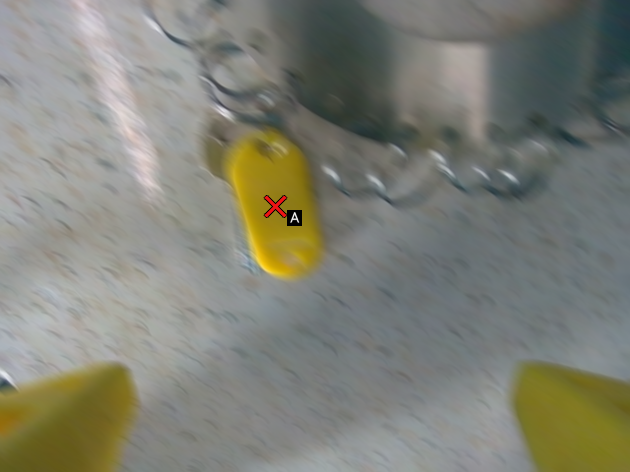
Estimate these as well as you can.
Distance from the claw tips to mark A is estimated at 5 centimeters.
